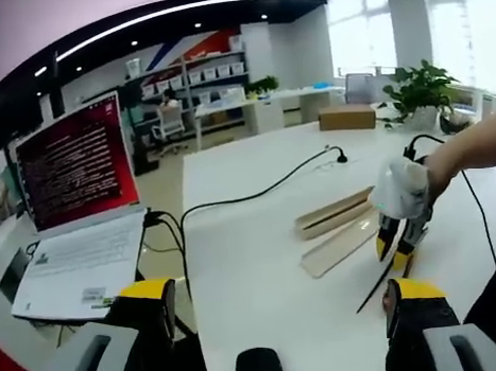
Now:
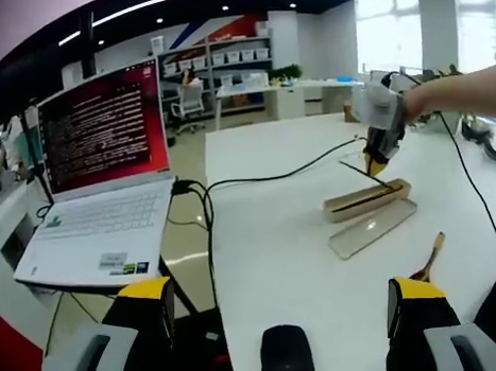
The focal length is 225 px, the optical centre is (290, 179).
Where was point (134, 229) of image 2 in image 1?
[111, 264]
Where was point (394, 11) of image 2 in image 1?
[365, 11]
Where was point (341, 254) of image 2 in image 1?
[314, 273]
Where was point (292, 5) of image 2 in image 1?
[264, 16]
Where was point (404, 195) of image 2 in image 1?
hidden
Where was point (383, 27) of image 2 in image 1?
[355, 28]
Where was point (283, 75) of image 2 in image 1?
[259, 88]
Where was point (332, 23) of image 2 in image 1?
[305, 31]
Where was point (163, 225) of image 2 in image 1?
[136, 258]
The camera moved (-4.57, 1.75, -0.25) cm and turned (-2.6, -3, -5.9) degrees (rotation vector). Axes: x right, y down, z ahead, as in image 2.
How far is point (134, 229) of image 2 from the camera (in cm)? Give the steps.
In image 1: (111, 264)
Lens distortion: too large to triangulate
Depth ≈ 27.5 cm
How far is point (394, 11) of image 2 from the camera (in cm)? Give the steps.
In image 1: (365, 11)
Lens distortion: too large to triangulate
Depth ≈ 262.4 cm
